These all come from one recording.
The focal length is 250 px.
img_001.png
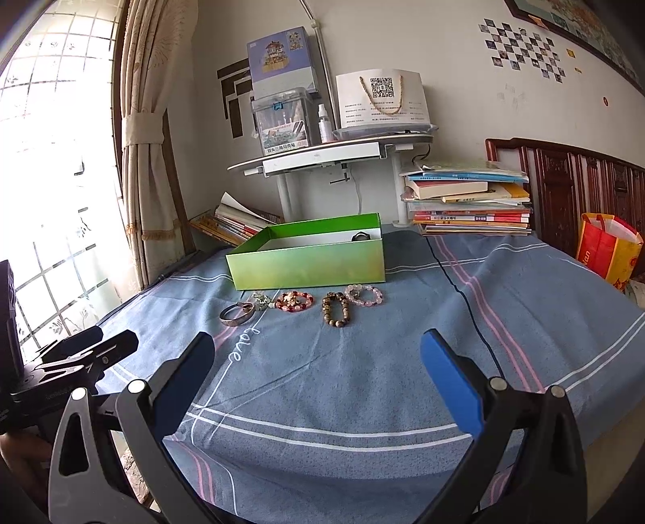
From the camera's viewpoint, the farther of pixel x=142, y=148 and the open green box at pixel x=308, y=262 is pixel x=142, y=148.
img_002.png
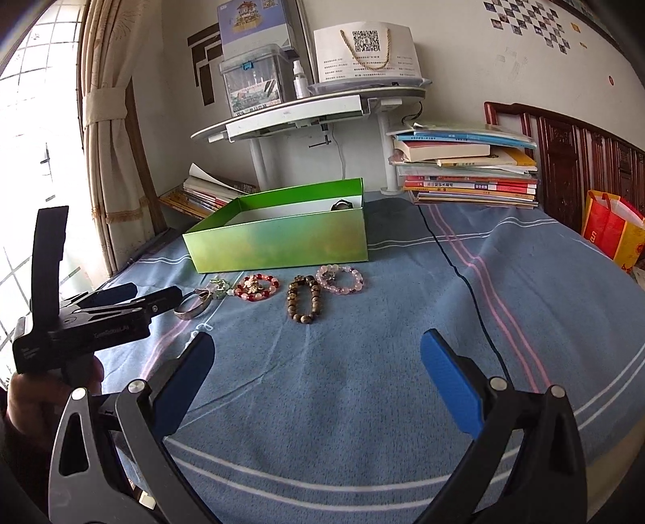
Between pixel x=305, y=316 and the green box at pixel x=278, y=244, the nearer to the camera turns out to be pixel x=305, y=316.
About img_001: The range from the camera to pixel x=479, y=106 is 55.3 centimetres.
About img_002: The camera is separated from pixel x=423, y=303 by 22.8 centimetres.
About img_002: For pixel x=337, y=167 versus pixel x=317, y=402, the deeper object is pixel x=337, y=167.
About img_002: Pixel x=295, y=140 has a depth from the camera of 64.5 centimetres.
